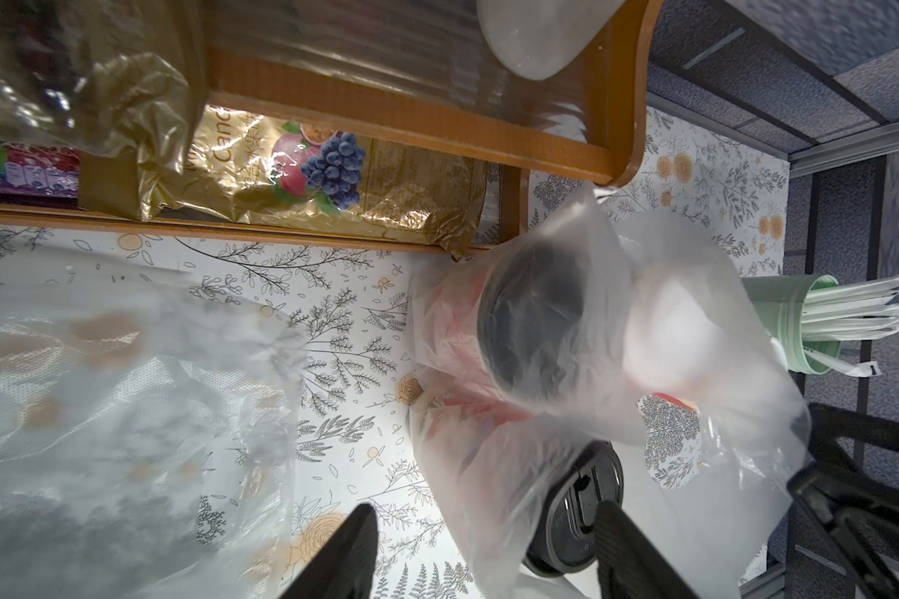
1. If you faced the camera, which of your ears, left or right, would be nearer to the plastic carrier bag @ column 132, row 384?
Right.
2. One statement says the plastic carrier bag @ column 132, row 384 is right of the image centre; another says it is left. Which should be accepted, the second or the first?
The second.
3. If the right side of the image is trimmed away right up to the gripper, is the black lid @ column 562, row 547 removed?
Yes.
